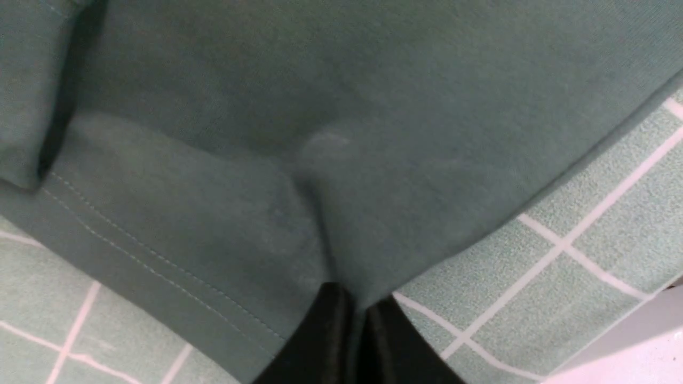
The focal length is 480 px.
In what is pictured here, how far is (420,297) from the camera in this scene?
0.151m

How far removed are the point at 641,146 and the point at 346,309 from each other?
0.091 metres

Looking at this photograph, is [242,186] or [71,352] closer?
[242,186]

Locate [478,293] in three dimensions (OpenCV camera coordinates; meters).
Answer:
(0.041, 0.029, 0.147)

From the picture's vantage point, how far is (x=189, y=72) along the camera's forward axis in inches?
4.75

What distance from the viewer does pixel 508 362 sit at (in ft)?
0.482

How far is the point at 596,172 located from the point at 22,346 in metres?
0.196

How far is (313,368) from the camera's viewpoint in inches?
3.06

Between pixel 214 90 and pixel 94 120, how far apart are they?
35mm

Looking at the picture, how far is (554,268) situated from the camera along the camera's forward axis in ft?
0.462

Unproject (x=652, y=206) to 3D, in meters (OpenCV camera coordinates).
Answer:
(0.084, 0.002, 0.133)

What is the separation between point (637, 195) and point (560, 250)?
0.98 inches

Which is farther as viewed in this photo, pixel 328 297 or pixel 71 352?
pixel 71 352

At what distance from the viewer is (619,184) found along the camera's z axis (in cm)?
13.3

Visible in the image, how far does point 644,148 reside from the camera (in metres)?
0.129

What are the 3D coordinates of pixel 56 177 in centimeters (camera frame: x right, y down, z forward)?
(-8.0, -0.6, 13.5)

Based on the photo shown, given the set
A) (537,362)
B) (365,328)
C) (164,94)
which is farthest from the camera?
(537,362)

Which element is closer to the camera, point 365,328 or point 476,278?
point 365,328

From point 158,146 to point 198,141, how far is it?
1.0 centimetres

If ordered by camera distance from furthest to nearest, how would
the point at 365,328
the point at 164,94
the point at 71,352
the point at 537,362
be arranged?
the point at 71,352 > the point at 537,362 > the point at 164,94 > the point at 365,328

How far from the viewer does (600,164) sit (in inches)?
5.18

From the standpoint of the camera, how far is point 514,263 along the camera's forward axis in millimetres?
143
